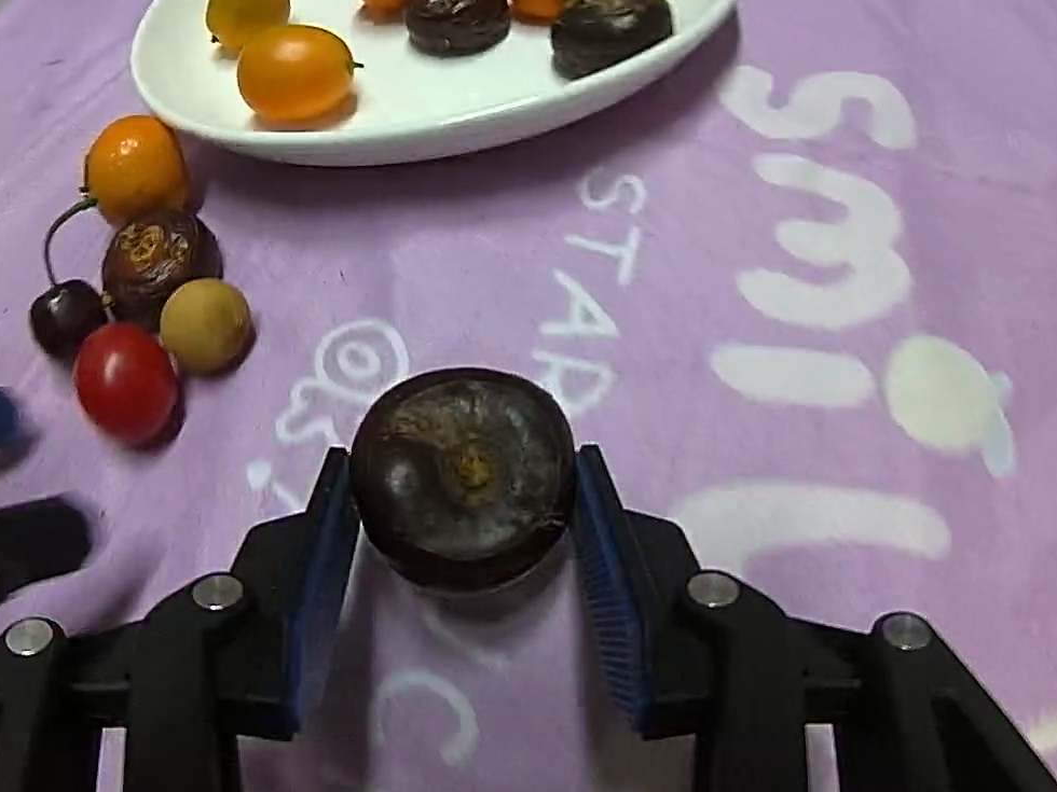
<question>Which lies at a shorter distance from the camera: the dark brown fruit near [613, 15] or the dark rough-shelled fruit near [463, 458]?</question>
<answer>the dark rough-shelled fruit</answer>
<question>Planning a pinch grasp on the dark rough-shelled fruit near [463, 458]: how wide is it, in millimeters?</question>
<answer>37 mm</answer>
